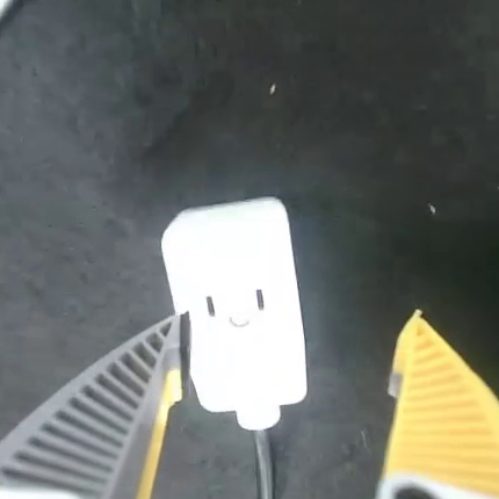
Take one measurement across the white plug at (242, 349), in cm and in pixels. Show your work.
Physical size ~ 6.2 cm
Edges: (221, 206), (254, 429)
Apparent size = sqrt((254 - 221)**2 + (429 - 206)**2) = 225 px
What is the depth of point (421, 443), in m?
0.087
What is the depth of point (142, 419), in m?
0.095
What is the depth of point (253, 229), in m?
0.126
